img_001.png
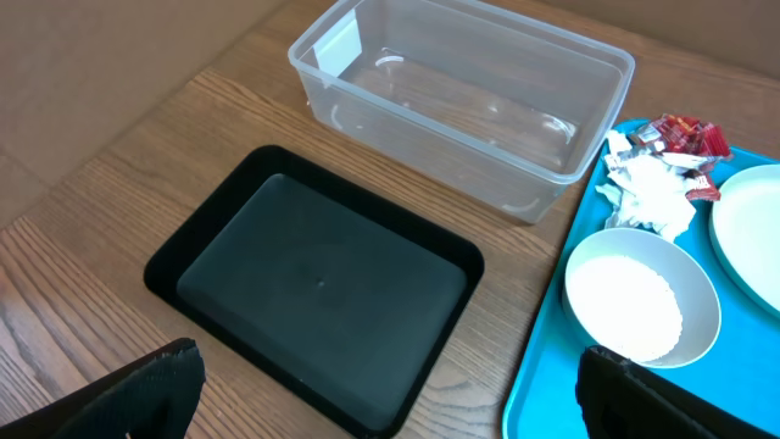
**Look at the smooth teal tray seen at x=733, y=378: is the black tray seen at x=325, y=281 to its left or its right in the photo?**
Left

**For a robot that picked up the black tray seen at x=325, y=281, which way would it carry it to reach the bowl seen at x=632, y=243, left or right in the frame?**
Right

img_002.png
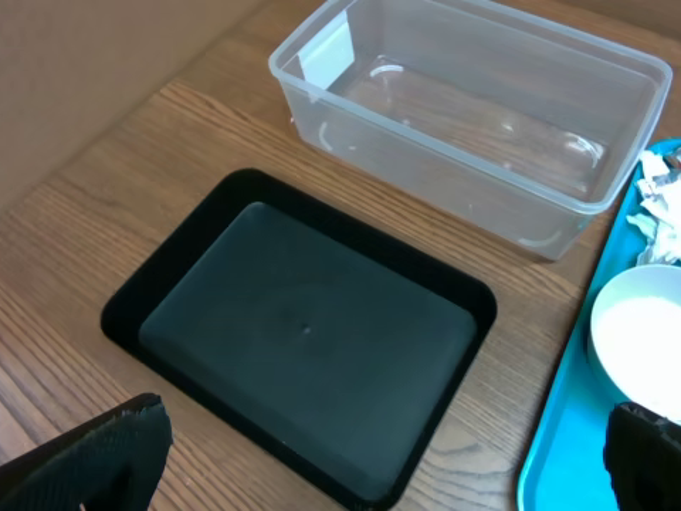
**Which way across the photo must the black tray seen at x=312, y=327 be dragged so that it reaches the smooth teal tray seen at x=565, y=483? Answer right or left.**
Right

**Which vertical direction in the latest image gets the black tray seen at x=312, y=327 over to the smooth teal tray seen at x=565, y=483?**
Down

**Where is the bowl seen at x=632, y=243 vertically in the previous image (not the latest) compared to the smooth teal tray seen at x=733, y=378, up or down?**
Up

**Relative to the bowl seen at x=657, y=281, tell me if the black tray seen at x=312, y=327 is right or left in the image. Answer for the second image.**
Left

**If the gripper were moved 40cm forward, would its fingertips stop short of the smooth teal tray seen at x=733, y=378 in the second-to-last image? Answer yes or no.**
No

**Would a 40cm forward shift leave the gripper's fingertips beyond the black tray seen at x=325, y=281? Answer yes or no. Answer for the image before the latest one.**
Yes

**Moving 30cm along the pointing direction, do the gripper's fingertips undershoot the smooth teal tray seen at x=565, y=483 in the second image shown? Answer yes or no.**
No

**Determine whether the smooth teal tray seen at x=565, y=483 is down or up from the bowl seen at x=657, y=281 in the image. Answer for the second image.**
Down

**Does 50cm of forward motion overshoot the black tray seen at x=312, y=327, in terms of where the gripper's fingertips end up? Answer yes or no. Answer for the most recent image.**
Yes

